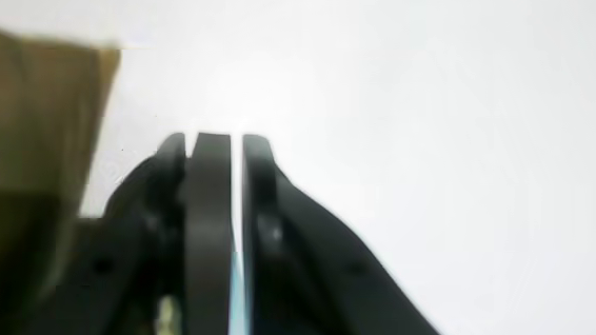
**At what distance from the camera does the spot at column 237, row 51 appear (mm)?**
Roughly 130 millimeters

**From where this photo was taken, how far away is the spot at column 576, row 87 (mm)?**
Roughly 153 millimeters

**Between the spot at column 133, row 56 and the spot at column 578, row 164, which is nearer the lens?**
The spot at column 133, row 56

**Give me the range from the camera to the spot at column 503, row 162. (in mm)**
Roughly 147 millimeters

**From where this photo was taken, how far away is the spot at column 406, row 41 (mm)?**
Roughly 141 millimeters

